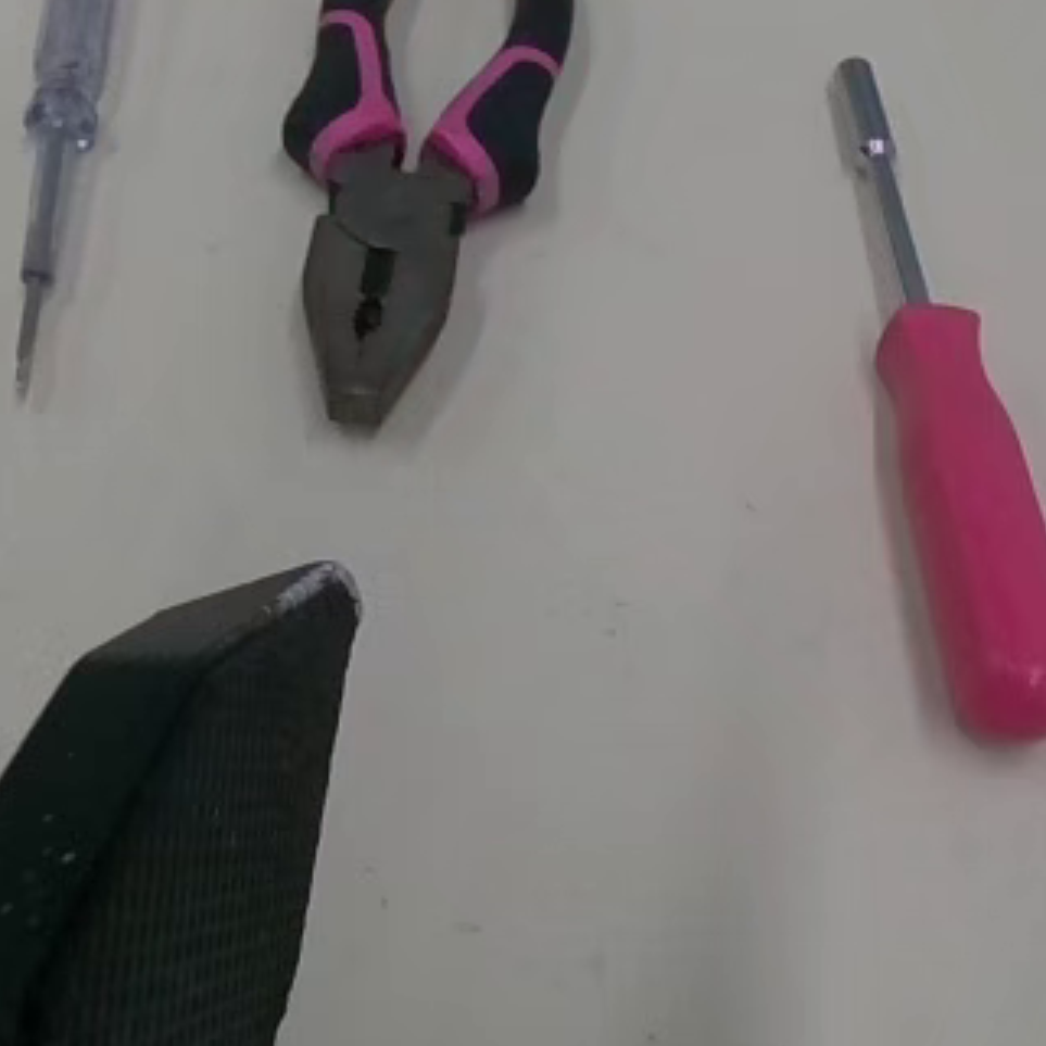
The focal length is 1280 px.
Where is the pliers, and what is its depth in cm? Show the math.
Position in the image: (379, 272)
Opposite edges: (286, 128), (534, 185)
Size in pixels = √((534 − 286)² + (185 − 128)²) = 254 px
Real size ≈ 4.8 cm
Distance from the camera = focal length × real size / size in pixels = 1280 × 4.8 / 254 = 24.2 cm
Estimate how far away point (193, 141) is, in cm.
24.9
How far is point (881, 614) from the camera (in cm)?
22.2
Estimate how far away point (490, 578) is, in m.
0.209
